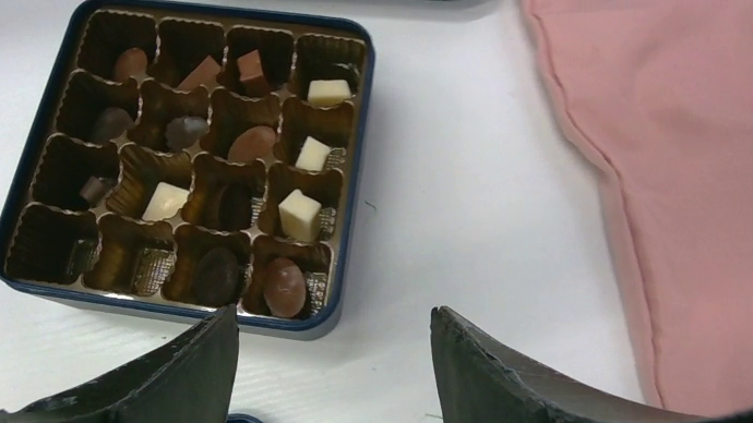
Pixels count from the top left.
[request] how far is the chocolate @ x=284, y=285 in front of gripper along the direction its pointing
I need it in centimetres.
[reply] 7.9cm
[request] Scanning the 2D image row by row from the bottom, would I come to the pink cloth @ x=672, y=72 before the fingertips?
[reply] no
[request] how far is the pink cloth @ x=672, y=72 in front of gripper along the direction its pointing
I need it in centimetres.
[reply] 20.0cm
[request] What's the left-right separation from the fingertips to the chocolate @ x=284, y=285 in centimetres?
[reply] left 2.9cm
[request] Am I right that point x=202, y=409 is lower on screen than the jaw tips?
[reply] yes
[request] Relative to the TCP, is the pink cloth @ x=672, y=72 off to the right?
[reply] yes
